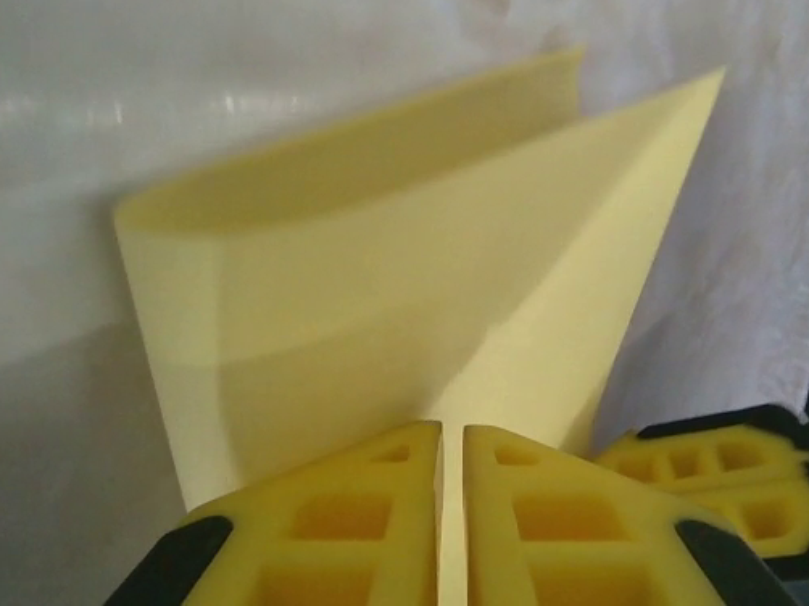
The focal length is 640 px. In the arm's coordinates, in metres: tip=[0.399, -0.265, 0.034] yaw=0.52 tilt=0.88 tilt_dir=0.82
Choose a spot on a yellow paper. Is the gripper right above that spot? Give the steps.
Yellow paper: at (439, 255)
Going straight down, the gripper lands at: (381, 419)
Offset right in the image ≈ 0.012 m
Offset up in the image ≈ 0.027 m
Image right, in the arm's axes = (cos(yaw), sin(yaw)) = (cos(0.52), sin(0.52)) = (0.868, 0.497)
Image up, in the arm's axes = (-sin(yaw), cos(yaw)) = (-0.497, 0.868)
Move = offset right × image right + offset up × image up = 0.012 × (0.868, 0.497) + 0.027 × (-0.497, 0.868) = (-0.003, 0.029) m
Goal = tip + move = (0.399, -0.265) + (-0.003, 0.029) = (0.396, -0.236) m
Distance to move = √((-0.003)² + 0.029²) = 0.029 m
Lined up (within 0.02 m)? 0.029 ≥ 0.02, so no
